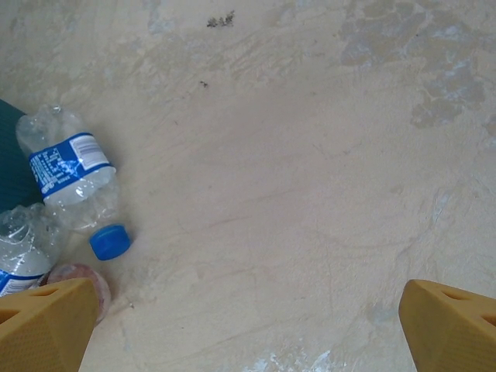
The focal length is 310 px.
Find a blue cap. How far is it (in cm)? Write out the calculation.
Location: (111, 240)
Edges: (103, 227), (117, 256)
Size in the image = sqrt((117 - 103)**2 + (256 - 227)**2) = 32 px
True size ~ 2.9 cm
Depth = focal length * true size / size in the image = 310 * 2.9 / 32 = 28.1 cm
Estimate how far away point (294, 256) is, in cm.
24.7
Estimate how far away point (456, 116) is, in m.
0.242
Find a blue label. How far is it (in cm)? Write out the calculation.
Location: (60, 164)
Edges: (59, 143), (77, 181)
Size in the image = sqrt((77 - 59)**2 + (181 - 143)**2) = 42 px
True size ~ 3.9 cm
Depth = focal length * true size / size in the image = 310 * 3.9 / 42 = 28.8 cm
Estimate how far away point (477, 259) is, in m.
0.216
